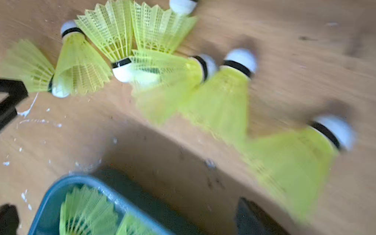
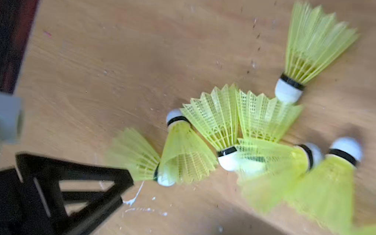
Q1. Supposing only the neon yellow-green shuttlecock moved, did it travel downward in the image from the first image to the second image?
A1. Yes

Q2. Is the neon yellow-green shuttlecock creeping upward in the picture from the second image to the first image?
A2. Yes

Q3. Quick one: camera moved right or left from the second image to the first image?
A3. Right

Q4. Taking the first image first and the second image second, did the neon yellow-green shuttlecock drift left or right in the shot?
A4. Right

